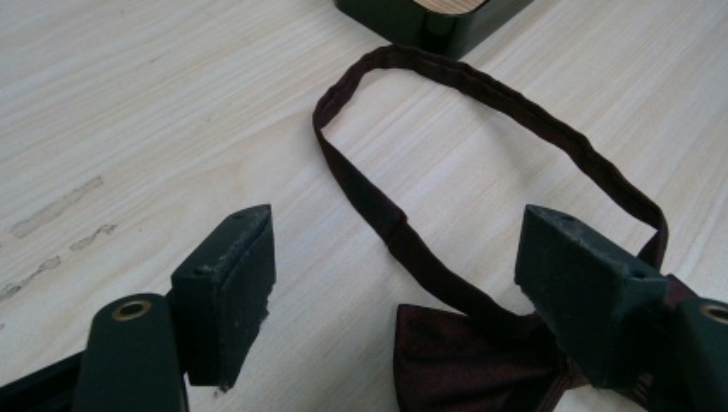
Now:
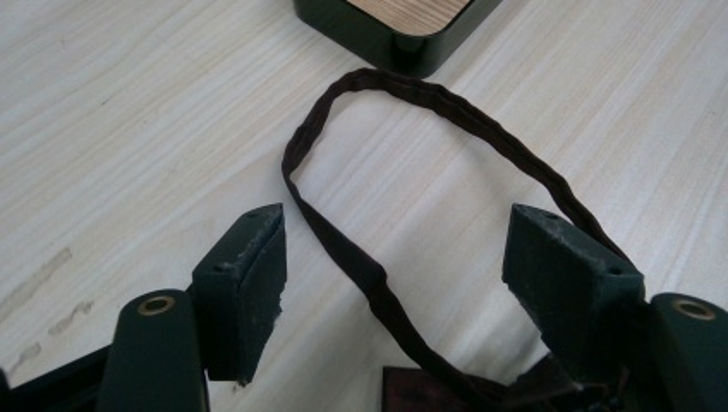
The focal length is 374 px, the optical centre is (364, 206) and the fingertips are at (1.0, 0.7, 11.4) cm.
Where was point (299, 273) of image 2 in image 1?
[319, 217]
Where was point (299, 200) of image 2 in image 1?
[328, 149]
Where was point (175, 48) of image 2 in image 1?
[223, 23]
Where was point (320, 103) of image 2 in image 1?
[352, 70]
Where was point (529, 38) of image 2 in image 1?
[550, 38]
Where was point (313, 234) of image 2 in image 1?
[335, 182]
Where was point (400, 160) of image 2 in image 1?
[424, 127]
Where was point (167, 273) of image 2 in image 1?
[190, 206]
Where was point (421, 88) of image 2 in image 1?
[448, 66]
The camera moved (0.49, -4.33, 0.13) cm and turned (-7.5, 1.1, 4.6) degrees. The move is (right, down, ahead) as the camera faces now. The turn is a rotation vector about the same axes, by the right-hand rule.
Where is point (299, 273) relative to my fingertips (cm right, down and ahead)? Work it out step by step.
Same point in image 1: (319, 217)
Lens distortion: small
Without the rotation = (319, 217) rotated by (7.5, -1.1, -4.6) degrees = (311, 172)
Disparity in y = 172 - 273 = -101 px
Pixels from centre = 172 - 206 = -34 px
Depth = (focal length × move down - pixels from centre × move ahead) / disparity = (374 × (-4.33) - (-34) × 0.13) / (-101) = (-1619.42 - (-4.42)) / (-101) = -1615 / (-101) = 16.0 cm
Right of the camera = (x - centre x) × depth / focal length = (299 - 364) × 16.0 / 374 = -2.8 cm
Down from the camera = (y - centre y) × depth / focal length = (273 - 206) × 16.0 / 374 = 2.9 cm
Offset = (right, down, depth) - fingertips = (-2.8, 2.9, 16.0) - (1.0, 0.7, 11.4) = (-3.8, 2.2, 4.6) cm
Between the fingers? no
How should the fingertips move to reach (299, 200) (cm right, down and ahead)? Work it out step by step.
Same point in image 1: (328, 149)
Lens distortion: small
Without the rotation = (328, 149) rotated by (7.5, -1.1, -4.6) degrees = (313, 101)
Disparity in y = 101 - 200 = -99 px
Pixels from centre = 101 - 206 = -105 px
Depth = (focal length × move down - pixels from centre × move ahead) / disparity = (374 × (-4.33) - (-105) × 0.13) / (-99) = (-1619.42 - (-13.65)) / (-99) = -1605.77 / (-99) = 16.2 cm
Right of the camera = (x - centre x) × depth / focal length = (299 - 364) × 16.2 / 374 = -2.8 cm
Down from the camera = (y - centre y) × depth / focal length = (200 - 206) × 16.2 / 374 = -0.3 cm
Offset = (right, down, depth) - fingertips = (-2.8, -0.3, 16.2) - (1.0, 0.7, 11.4) = (-3.8, -1.0, 4.8) cm
Between the fingers? no
